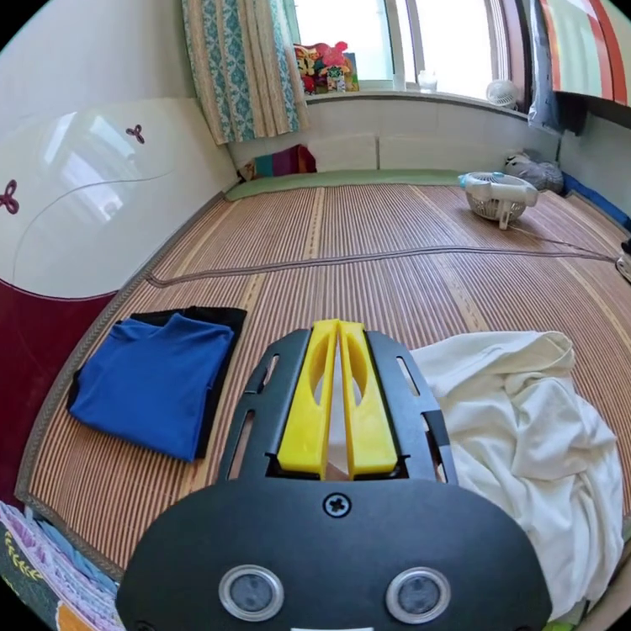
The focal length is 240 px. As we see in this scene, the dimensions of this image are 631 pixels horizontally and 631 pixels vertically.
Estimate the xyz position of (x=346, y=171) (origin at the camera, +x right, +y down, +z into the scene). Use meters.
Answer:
(0.209, -1.045, 1.526)

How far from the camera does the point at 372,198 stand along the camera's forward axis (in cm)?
106.7

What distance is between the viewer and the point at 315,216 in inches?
37.90

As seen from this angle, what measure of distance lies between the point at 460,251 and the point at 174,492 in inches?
36.34

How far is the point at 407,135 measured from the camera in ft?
4.367

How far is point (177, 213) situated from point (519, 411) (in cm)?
139.9

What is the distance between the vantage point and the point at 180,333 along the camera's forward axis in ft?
1.595

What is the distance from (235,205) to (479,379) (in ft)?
4.690

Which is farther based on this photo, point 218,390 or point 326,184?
point 326,184

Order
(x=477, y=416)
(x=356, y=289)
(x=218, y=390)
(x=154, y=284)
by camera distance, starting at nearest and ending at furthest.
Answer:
(x=477, y=416)
(x=218, y=390)
(x=356, y=289)
(x=154, y=284)

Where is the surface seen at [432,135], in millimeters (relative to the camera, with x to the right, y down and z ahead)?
(826, -1323, 1295)

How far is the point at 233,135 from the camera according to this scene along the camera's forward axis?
1349 mm

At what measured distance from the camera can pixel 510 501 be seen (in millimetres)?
195

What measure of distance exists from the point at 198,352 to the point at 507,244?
1.009 metres

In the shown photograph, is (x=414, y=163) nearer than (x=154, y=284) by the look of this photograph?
No

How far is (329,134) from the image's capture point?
55.18 inches

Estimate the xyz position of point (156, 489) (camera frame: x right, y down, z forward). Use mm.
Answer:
(-289, 303, 295)

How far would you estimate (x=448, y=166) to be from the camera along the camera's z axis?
1417mm

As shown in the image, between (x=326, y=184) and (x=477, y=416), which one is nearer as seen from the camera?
(x=477, y=416)

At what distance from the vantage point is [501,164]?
4.266 feet

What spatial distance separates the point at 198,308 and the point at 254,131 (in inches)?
56.60

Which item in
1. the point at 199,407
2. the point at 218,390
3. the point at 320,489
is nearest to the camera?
the point at 320,489

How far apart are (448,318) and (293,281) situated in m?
0.412
